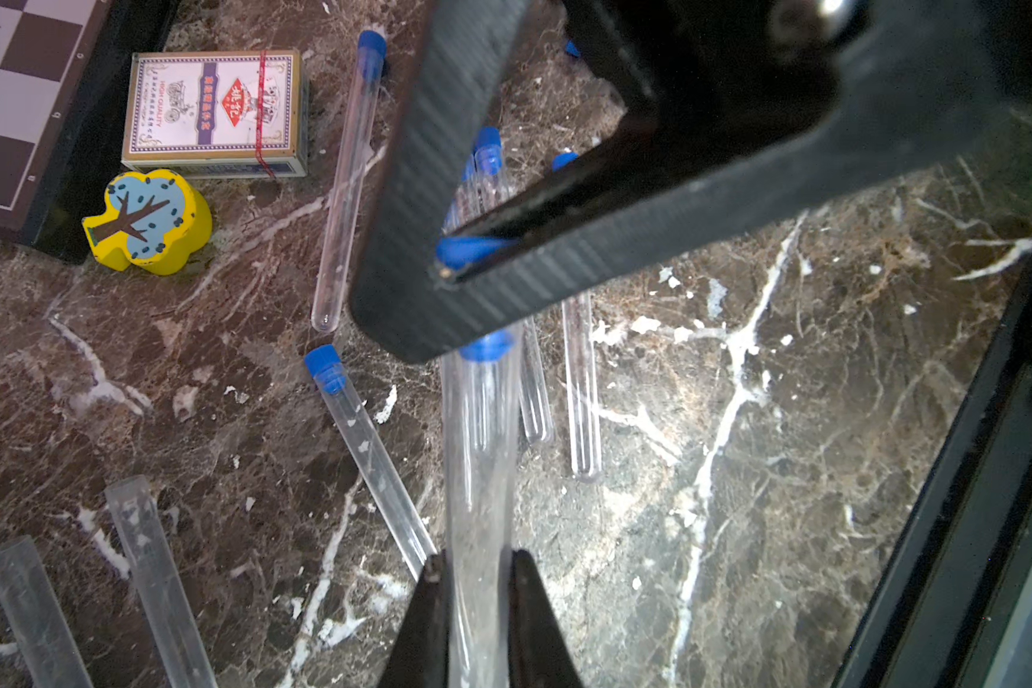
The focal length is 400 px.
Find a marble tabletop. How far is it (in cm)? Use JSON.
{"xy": [773, 492], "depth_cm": 20.3}
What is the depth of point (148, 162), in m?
0.206
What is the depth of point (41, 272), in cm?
21.1
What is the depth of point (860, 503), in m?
0.203
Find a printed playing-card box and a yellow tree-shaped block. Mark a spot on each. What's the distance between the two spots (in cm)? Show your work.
Printed playing-card box: pixel (212, 111), depth: about 20.8 cm
Yellow tree-shaped block: pixel (149, 221), depth: about 20.2 cm
Offset across the image: about 6.2 cm
Depth offset = 20.8 - 20.2 = 0.6 cm
Straight-line distance = sqrt(offset across the image^2 + depth offset^2) = sqrt(6.2^2 + 0.6^2) = 6.2 cm
